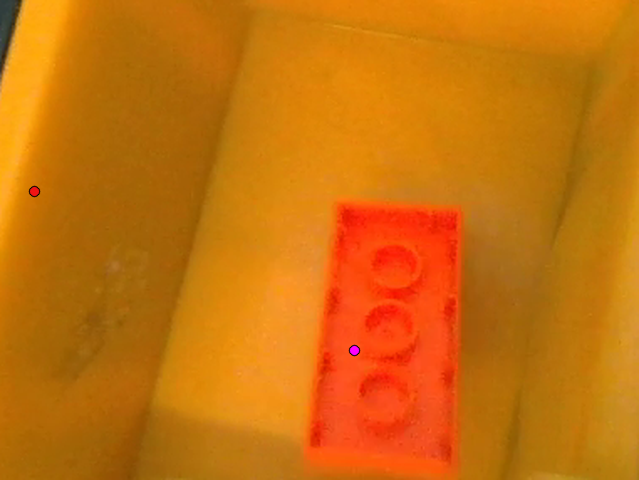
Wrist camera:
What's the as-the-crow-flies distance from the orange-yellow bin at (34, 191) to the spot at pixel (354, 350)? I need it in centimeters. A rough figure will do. 7
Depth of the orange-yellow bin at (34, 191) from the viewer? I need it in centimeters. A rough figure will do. 12
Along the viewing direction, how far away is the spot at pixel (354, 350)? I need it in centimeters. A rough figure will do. 14
